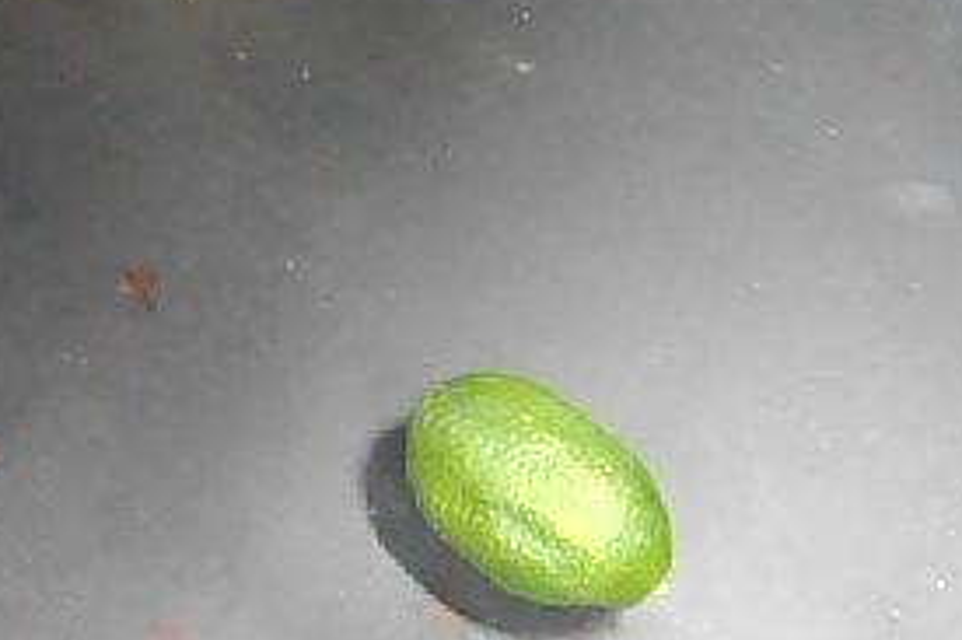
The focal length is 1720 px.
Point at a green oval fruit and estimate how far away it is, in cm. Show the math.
Position in the image: (540, 498)
Endpoints: (420, 407), (655, 583)
Span in the image = sqrt((655 - 420)**2 + (583 - 407)**2) = 294 px
Physical span ~ 8.0 cm
Depth = focal length * physical span / span in the image = 1720 * 8.0 / 294 = 46.8 cm
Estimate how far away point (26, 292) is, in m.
0.52
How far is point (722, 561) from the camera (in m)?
0.51
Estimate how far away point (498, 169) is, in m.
0.55
